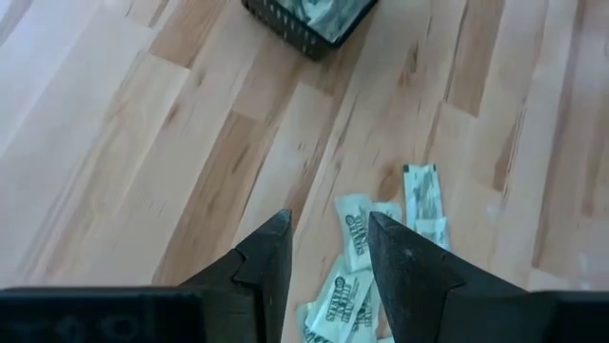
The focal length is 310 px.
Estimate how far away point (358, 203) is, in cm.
26.1
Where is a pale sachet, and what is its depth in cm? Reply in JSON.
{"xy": [354, 205], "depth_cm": 26.0}
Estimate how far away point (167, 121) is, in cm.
24.9
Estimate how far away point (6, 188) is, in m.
0.22
